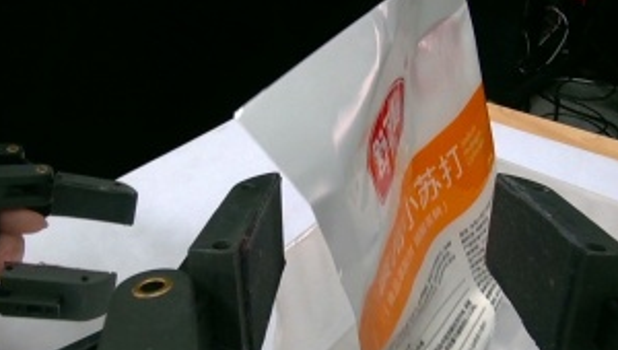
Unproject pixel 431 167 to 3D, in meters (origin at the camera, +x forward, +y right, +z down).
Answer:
(0.164, 0.046, -0.003)

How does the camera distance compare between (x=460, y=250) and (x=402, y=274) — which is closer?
(x=402, y=274)

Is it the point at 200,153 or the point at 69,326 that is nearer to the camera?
the point at 69,326

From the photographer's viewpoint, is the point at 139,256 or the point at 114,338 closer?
the point at 114,338

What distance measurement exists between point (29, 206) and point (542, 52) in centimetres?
180.3

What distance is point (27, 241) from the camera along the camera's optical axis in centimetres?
37.2

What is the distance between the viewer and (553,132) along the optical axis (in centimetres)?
42.0

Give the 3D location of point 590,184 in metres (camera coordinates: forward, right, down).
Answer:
(0.328, 0.218, 0.007)

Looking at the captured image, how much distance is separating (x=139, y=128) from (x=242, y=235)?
1045 mm

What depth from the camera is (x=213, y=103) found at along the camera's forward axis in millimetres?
1157

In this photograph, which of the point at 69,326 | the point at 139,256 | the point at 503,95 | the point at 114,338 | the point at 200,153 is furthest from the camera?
the point at 503,95

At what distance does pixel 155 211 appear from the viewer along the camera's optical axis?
0.383m

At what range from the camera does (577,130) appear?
1.383 feet

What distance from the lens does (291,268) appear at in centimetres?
20.0

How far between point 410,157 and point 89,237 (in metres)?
0.301

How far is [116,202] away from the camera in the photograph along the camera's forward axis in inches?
9.63

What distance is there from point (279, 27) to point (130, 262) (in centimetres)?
98.2

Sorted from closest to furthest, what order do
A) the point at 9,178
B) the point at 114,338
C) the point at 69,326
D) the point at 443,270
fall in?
the point at 114,338, the point at 443,270, the point at 9,178, the point at 69,326

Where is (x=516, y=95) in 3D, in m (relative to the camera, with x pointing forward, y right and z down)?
(1.544, 0.738, -0.283)

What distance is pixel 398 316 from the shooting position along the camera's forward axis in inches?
6.21

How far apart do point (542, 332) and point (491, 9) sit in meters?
1.446

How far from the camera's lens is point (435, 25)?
0.512ft

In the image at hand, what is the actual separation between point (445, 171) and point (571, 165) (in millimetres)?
242
